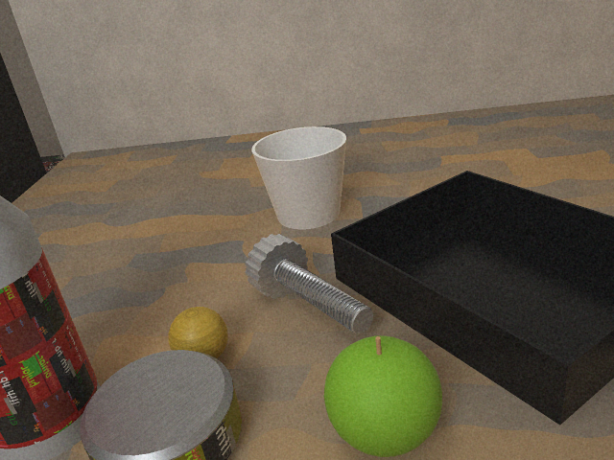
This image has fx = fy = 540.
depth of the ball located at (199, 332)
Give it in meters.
0.349
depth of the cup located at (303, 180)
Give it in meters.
0.489
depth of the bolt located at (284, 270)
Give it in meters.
0.407
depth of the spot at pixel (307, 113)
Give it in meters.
0.790
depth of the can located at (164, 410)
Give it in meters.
0.291
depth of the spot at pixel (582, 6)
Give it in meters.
0.706
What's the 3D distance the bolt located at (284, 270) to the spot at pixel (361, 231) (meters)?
0.075
